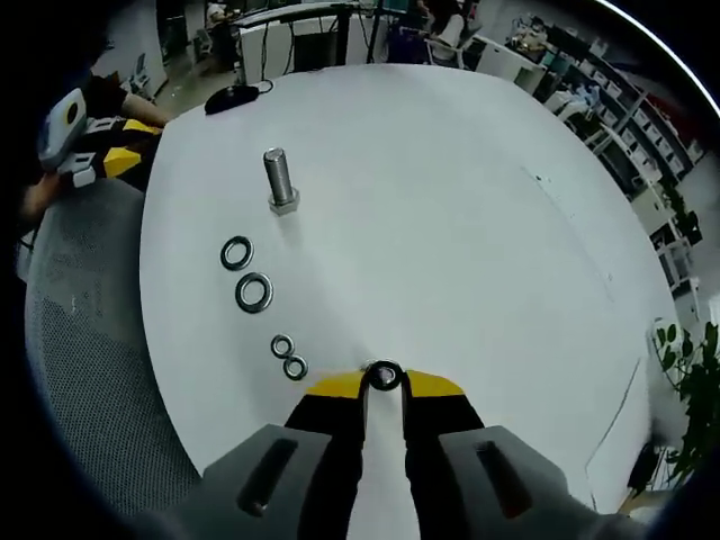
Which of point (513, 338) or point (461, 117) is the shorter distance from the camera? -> Point (513, 338).
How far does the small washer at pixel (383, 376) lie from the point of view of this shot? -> Around 119 mm.
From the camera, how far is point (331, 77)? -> Around 382 mm.
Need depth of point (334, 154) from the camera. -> Around 265 mm.
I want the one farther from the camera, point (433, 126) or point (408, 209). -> Point (433, 126).
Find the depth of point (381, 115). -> Around 319 mm.
